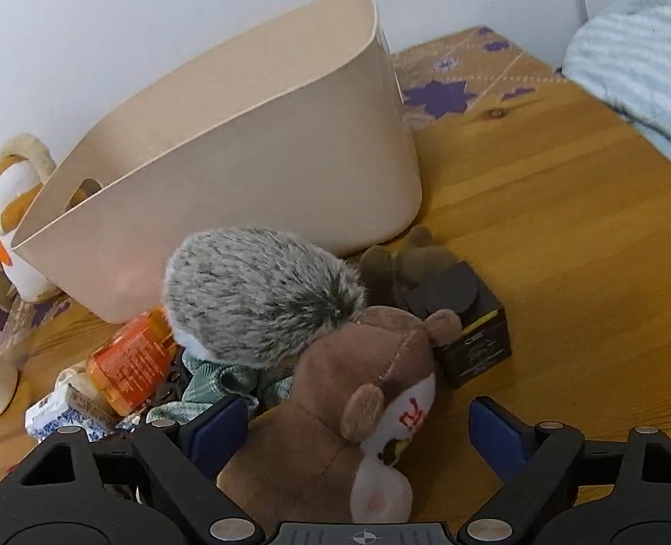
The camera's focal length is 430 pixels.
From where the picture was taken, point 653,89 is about 26 cm away.
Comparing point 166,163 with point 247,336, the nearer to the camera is point 247,336.
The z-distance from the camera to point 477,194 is 27 cm.
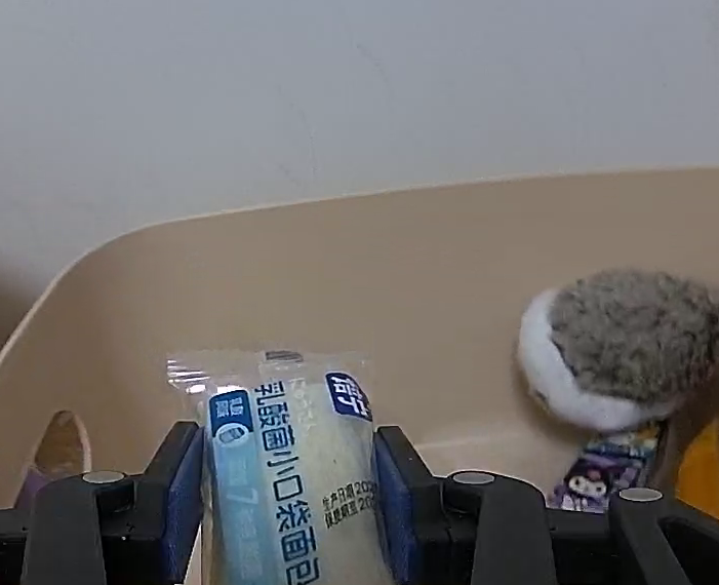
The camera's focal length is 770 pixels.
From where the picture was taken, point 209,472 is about 14 cm away.
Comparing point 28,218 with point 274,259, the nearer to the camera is point 274,259.
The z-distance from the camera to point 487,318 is 29 cm.
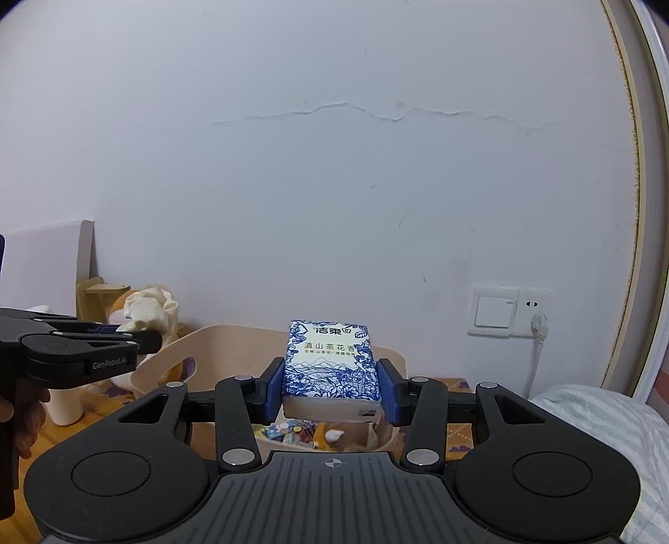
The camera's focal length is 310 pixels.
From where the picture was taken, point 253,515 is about 4 cm away.
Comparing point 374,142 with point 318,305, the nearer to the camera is point 374,142.
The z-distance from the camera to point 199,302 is 57 cm.
